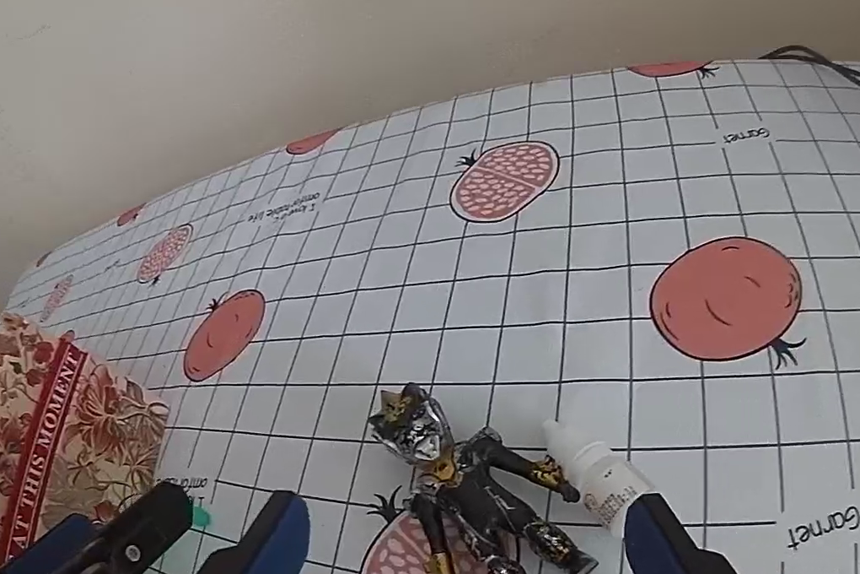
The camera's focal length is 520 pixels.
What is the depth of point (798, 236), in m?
0.20
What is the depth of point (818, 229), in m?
0.20
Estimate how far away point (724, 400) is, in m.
0.18
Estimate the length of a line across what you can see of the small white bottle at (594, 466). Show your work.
Physical size ≈ 1.8 cm
Opposite edges: (576, 485), (612, 449)
Apparent size = √((612 − 576)² + (485 − 449)²) = 51 px
